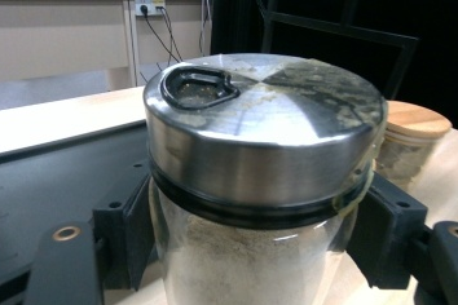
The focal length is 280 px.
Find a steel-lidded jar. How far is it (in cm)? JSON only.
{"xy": [265, 122], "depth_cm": 5.4}
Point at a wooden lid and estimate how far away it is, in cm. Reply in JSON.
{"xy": [414, 120], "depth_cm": 26.2}
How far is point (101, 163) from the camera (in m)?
0.313
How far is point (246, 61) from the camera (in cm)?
8.4
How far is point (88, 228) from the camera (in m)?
0.065
